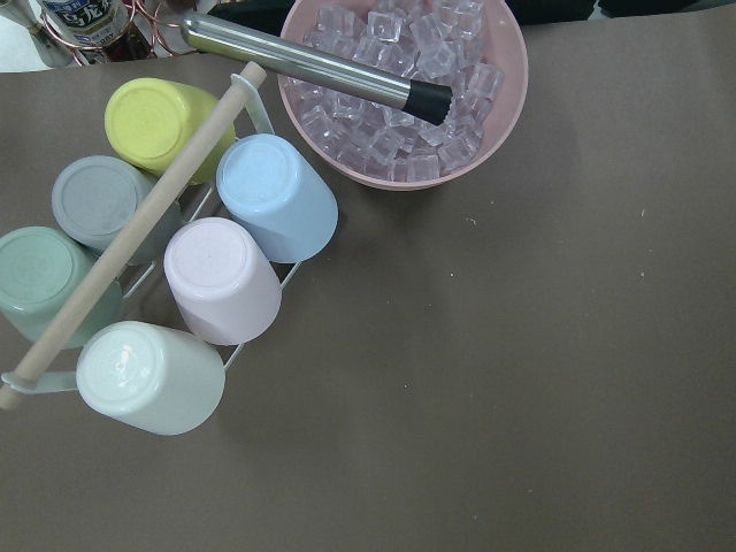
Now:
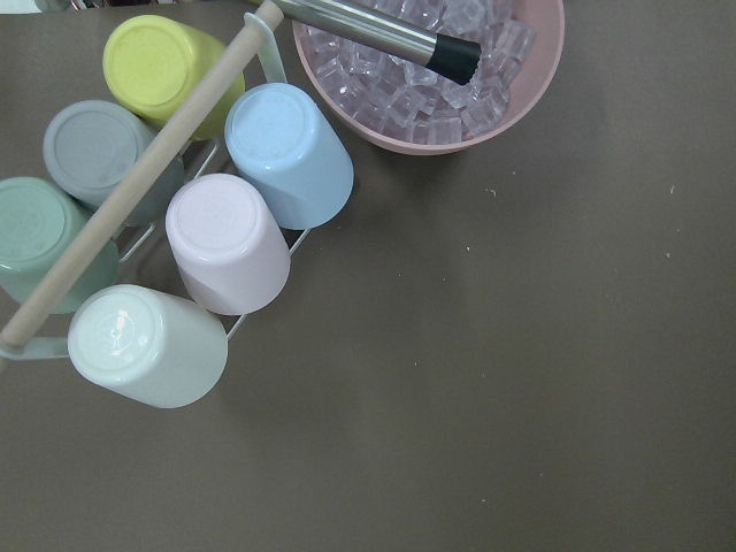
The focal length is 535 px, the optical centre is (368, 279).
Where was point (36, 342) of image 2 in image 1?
[47, 376]
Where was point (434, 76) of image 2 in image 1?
[411, 118]
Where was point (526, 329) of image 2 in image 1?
[509, 349]
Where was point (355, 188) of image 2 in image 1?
[341, 222]
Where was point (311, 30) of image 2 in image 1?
[295, 81]
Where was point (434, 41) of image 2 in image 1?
[408, 87]
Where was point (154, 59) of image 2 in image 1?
[151, 116]
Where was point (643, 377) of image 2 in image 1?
[624, 392]
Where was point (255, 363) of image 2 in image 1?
[253, 391]
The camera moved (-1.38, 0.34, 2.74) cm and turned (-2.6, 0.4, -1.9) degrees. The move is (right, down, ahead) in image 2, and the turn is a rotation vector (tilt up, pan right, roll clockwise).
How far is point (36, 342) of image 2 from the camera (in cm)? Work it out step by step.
Same point in image 1: (47, 376)
Lens distortion: small
With the camera's turn undone = (47, 376) rotated by (2.6, -0.4, 1.9) degrees = (41, 341)
Disparity in x = 41 − 36 = 5 px, too small to triangulate
Depth by eye ≈ 29.5 cm
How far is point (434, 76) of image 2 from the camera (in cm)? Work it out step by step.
Same point in image 1: (411, 118)
Lens distortion: small
With the camera's turn undone = (411, 118) rotated by (2.6, -0.4, 1.9) degrees = (414, 93)
Disparity in x = 414 − 434 = -20 px
Pixels from centre = 414 − 368 = 46 px
Depth = (focal length × move right − pixels from centre × move ahead) / disparity = (535 × (-1.38) − 46 × 2.74) / (-20) = (-738.3 − 126.04) / (-20) = -864.34 / (-20) = 43.2 cm
